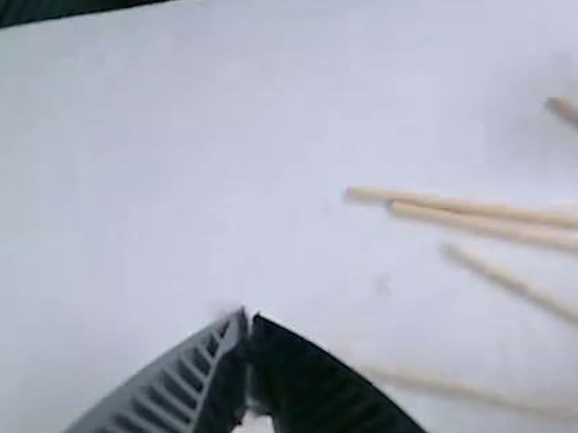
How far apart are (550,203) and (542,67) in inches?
3.04

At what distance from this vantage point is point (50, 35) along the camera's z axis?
388 mm

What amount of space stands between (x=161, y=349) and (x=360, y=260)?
9.6 centimetres

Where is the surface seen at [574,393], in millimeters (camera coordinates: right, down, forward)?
(108, 67, 245)

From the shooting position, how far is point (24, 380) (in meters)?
0.282

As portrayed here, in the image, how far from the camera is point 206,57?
35.8 cm

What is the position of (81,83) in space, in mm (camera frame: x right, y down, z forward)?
(-121, -77, 364)

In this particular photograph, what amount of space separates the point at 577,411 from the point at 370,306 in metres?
0.086

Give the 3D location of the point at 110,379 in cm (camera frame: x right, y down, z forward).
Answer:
(-7.8, 7.1, 27.6)

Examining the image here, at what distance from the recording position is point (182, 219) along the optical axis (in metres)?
0.309

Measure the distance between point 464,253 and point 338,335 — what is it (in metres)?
0.066

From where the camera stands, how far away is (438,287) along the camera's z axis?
0.893ft

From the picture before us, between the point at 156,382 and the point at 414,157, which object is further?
the point at 414,157

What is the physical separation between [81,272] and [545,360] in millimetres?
209

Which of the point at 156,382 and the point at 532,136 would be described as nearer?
the point at 156,382

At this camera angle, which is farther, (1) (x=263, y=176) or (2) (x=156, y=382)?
(1) (x=263, y=176)

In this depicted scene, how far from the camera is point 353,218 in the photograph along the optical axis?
0.294m

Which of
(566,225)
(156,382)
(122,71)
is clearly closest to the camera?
(156,382)

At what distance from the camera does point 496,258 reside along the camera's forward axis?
27.4 cm

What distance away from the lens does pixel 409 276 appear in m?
0.277

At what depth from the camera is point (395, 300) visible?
272 mm

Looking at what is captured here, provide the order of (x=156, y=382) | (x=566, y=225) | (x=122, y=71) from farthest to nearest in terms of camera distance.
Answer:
1. (x=122, y=71)
2. (x=566, y=225)
3. (x=156, y=382)

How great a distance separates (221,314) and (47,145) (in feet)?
0.485
